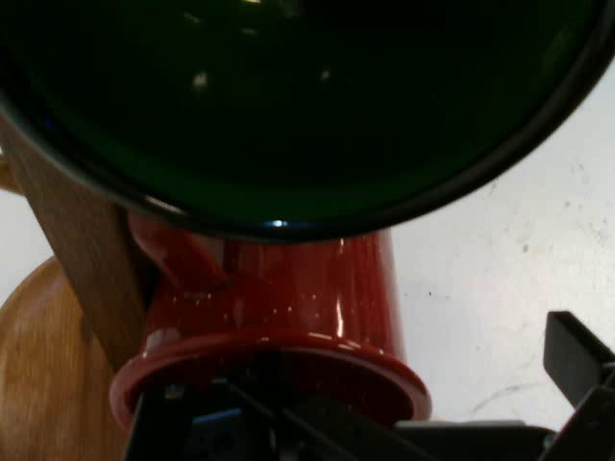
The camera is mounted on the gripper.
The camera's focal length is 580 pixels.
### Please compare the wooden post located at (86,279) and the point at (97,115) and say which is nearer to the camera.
It's the point at (97,115).

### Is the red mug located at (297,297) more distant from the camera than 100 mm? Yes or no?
yes

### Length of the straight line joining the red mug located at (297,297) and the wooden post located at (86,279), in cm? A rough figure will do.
It's about 7 cm.

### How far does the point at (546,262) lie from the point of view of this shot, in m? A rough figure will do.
It's 0.33 m away.

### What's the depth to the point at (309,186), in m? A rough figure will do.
It's roughly 0.10 m from the lens.

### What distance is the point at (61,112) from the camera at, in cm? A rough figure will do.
About 9 cm.

